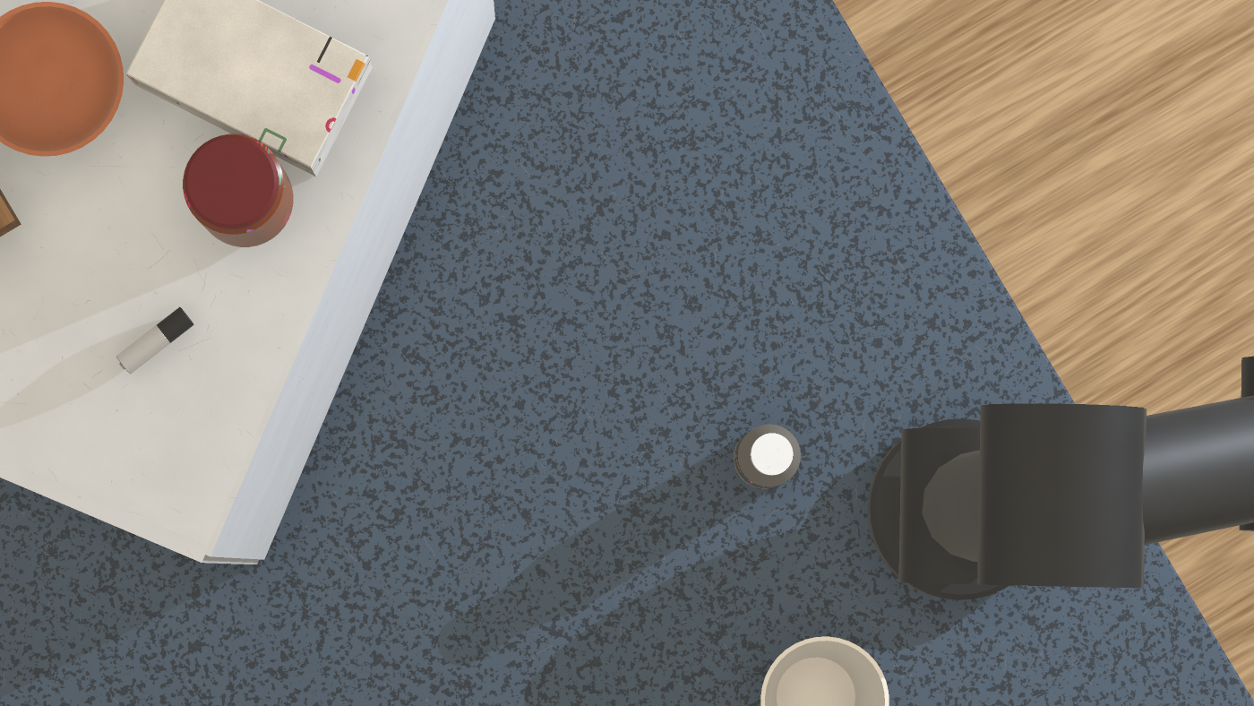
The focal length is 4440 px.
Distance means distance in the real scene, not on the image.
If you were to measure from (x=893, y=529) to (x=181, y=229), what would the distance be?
714mm

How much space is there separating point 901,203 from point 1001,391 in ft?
0.517

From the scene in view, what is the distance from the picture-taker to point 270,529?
10.480 ft

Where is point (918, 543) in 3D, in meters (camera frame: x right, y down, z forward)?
(0.206, 0.135, 3.138)

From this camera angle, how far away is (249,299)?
108.27 inches

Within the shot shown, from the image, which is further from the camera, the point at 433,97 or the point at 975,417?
the point at 975,417

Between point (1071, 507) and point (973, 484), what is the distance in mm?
195

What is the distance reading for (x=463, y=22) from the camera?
117.31 inches

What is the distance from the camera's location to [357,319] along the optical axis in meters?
3.180

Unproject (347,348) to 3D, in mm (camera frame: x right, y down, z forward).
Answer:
(-202, -3, 3209)

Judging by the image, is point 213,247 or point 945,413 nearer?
point 213,247

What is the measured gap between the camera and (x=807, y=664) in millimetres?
3271

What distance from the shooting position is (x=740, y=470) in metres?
3.229

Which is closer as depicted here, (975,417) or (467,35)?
(467,35)

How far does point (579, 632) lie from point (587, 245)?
0.941 ft

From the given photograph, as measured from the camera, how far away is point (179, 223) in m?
2.752

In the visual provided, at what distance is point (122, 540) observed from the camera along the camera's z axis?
3270 mm

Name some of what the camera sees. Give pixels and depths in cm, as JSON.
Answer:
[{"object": "jar", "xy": [237, 190], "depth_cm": 262.3}, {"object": "battery", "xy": [154, 340], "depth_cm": 273.3}]
